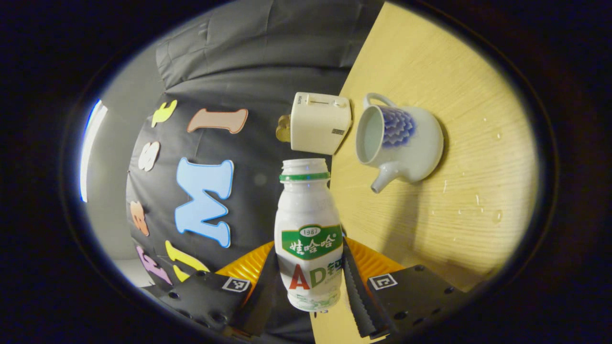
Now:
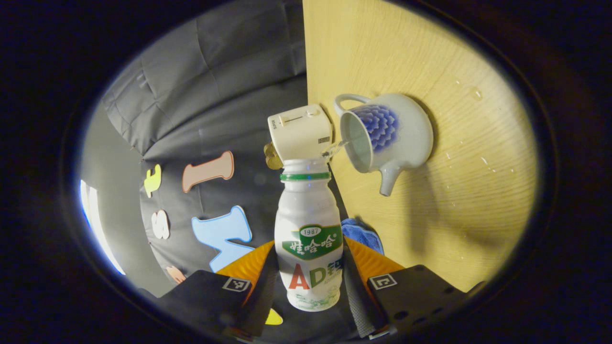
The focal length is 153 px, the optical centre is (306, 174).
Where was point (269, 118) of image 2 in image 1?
[298, 93]
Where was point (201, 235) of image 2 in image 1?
[181, 177]
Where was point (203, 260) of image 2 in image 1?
[172, 204]
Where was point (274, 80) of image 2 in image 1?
[317, 65]
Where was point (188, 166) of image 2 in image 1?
[202, 110]
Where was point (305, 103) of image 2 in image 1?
[336, 93]
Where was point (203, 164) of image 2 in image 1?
[217, 112]
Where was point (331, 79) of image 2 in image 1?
[373, 79]
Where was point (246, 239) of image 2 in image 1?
[224, 195]
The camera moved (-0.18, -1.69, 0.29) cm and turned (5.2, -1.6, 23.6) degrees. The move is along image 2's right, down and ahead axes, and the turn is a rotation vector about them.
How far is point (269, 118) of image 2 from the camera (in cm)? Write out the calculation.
Same point in image 1: (298, 93)
Lens distortion: too large to triangulate
Depth ≈ 37.9 cm
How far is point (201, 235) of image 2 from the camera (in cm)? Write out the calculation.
Same point in image 1: (181, 177)
Lens distortion: too large to triangulate
Depth ≈ 50.6 cm
